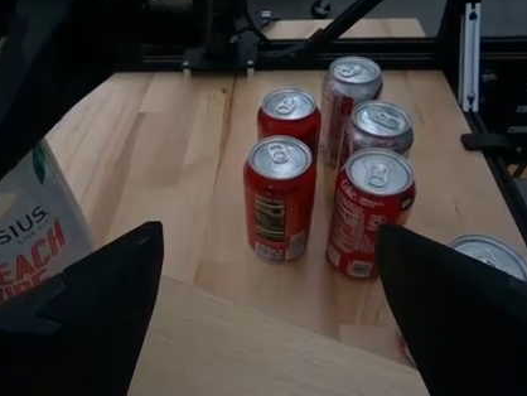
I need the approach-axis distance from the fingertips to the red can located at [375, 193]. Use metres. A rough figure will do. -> 0.20 metres
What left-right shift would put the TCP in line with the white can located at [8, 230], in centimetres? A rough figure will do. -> Left by 10 centimetres
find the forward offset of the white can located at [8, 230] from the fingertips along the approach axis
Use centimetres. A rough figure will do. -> 4 centimetres
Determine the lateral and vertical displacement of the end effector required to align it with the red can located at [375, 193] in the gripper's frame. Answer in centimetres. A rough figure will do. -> Right by 10 centimetres, then down by 7 centimetres
